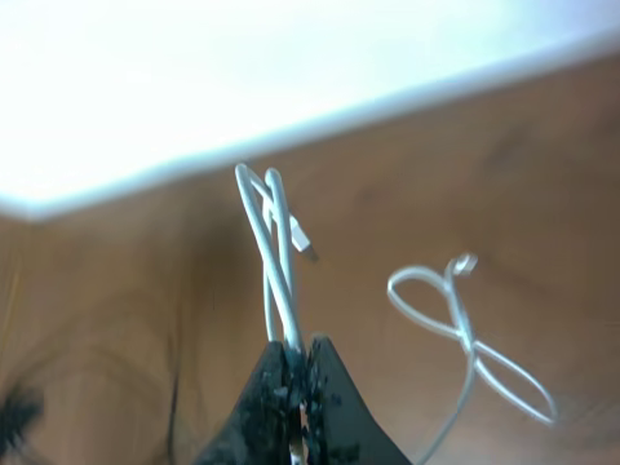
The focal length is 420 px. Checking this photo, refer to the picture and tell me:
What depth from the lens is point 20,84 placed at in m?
0.48

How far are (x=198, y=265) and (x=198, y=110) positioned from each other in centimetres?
22.0

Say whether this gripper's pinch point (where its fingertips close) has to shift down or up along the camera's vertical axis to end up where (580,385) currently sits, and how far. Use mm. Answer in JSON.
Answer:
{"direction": "down", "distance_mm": 82}

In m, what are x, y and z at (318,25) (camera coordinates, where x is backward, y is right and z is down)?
(-0.367, 0.007, -0.182)

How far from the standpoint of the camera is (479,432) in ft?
1.18

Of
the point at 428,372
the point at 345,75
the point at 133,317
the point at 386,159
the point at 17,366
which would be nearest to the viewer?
the point at 428,372

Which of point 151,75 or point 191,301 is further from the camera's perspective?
point 191,301

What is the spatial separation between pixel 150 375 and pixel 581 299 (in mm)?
548

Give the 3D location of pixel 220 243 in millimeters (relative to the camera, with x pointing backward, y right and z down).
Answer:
(-587, -127, 15)

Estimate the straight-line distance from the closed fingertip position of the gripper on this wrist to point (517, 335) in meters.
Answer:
0.33

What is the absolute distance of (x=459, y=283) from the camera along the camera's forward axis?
0.40 meters

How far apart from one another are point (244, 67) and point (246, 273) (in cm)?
25.3

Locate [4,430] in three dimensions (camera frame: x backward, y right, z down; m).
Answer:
(-0.324, -0.248, 0.161)

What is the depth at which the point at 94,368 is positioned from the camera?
0.69 m

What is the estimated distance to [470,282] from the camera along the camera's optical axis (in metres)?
0.39

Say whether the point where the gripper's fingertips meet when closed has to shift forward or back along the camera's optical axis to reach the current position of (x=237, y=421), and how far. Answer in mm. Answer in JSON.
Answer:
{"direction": "back", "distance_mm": 27}

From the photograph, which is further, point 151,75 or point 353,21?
point 151,75

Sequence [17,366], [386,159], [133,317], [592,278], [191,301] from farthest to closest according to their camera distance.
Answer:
[17,366] > [133,317] > [191,301] > [386,159] > [592,278]

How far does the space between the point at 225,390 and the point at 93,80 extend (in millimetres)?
402

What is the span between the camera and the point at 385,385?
16.22 inches

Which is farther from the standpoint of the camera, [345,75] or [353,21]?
[345,75]

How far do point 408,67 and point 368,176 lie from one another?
4.71 inches

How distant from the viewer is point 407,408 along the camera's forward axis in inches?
15.56

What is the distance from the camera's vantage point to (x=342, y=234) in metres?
0.48

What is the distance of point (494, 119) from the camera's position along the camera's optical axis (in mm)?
412

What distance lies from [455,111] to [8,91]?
52.8cm

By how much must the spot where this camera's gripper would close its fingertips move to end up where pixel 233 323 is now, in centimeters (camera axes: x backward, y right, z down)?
(-44.6, -9.5, 8.4)
